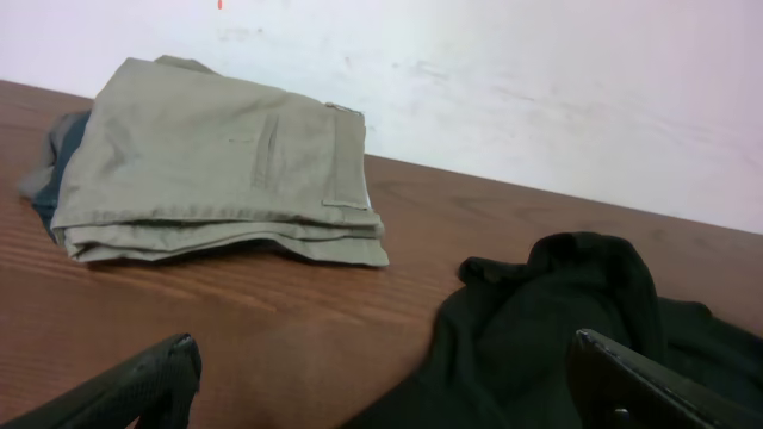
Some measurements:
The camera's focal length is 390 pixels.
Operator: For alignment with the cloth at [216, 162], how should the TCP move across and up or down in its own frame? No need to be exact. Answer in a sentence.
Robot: Shift 15cm left and 4cm down.
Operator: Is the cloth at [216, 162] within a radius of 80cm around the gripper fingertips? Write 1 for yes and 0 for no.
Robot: 1
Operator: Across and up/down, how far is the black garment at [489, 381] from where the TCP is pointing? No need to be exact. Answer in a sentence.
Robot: Translate 8cm right and 18cm down.
